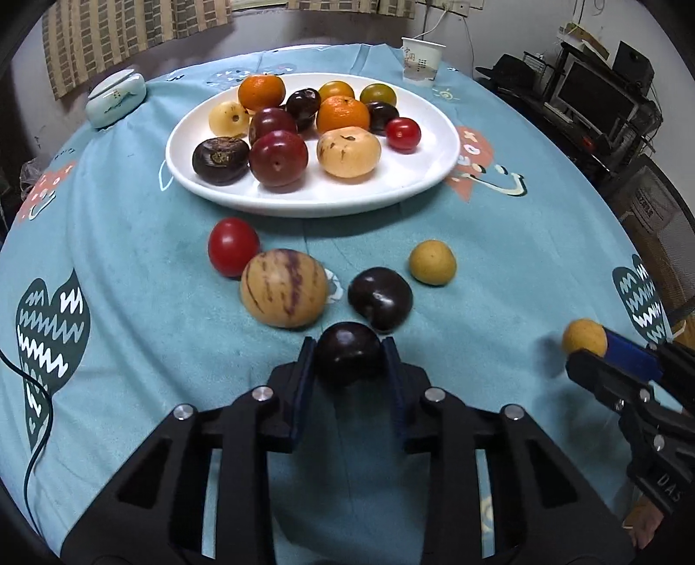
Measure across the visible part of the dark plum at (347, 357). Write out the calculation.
Physical size ~ 2.8 cm
Opposite edges: (337, 322), (355, 381)
Size in pixels = sqrt((355 - 337)**2 + (381 - 322)**2) = 62 px
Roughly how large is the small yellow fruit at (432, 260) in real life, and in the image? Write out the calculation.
Physical size ~ 2.6 cm
Opposite edges: (431, 286), (434, 240)
Size in pixels = sqrt((434 - 431)**2 + (286 - 240)**2) = 46 px
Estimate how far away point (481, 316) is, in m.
0.14
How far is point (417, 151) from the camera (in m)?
0.21
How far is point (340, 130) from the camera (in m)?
0.17
